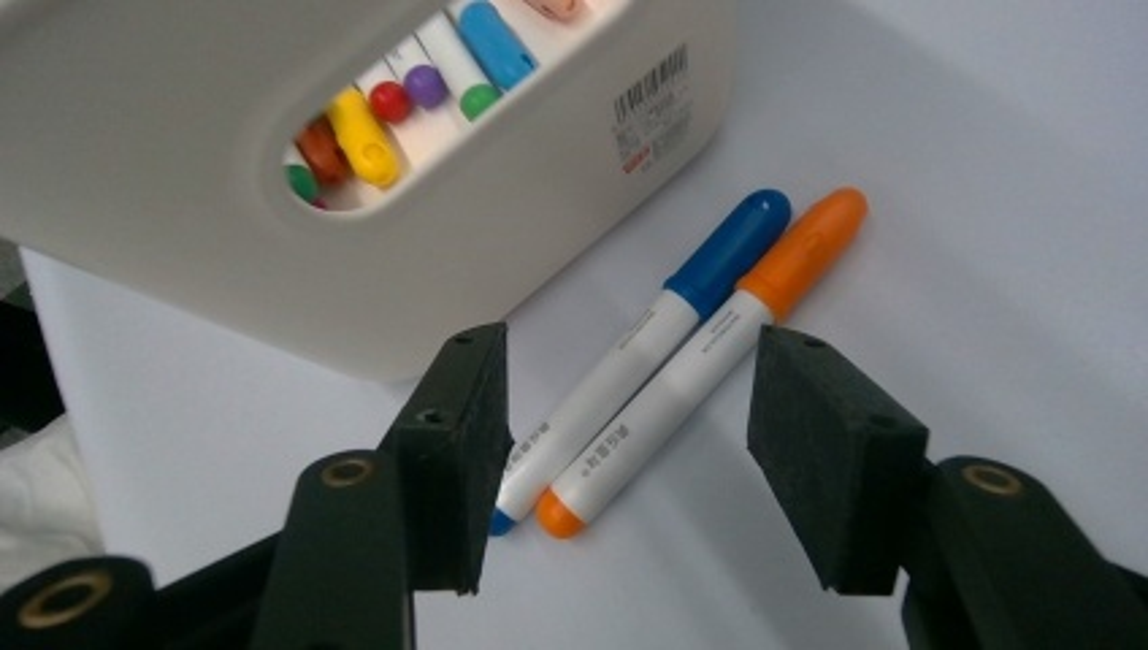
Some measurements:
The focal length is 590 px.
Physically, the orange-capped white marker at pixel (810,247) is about 5 in in length.
